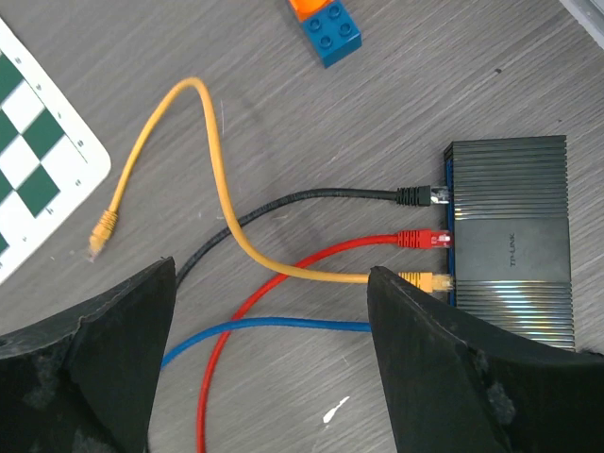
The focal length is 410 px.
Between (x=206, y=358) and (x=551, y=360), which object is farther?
(x=206, y=358)

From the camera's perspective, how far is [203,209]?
326mm

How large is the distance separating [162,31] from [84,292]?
23.5cm

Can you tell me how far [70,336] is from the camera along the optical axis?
0.079m

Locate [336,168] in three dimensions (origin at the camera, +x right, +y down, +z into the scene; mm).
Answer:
(25, -43, 308)

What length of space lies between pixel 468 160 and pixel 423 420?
20.6 centimetres

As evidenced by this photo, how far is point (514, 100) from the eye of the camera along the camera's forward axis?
0.944 ft

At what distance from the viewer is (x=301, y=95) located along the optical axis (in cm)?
31.6

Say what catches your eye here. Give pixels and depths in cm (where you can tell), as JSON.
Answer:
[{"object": "black switch", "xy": [514, 236], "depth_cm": 25.9}, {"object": "blue cable", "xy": [278, 322]}]

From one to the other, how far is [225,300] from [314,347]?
7.8 cm

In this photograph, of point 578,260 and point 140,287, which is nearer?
point 140,287

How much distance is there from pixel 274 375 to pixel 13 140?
321 millimetres

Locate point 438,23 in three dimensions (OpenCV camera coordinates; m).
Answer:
(0.098, -0.147, 0.300)

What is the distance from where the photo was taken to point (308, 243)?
1.011ft

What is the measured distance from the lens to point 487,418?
0.221 ft

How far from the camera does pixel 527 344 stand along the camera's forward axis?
8.1cm

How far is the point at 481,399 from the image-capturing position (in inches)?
2.72

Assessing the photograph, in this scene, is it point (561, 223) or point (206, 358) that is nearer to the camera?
point (561, 223)
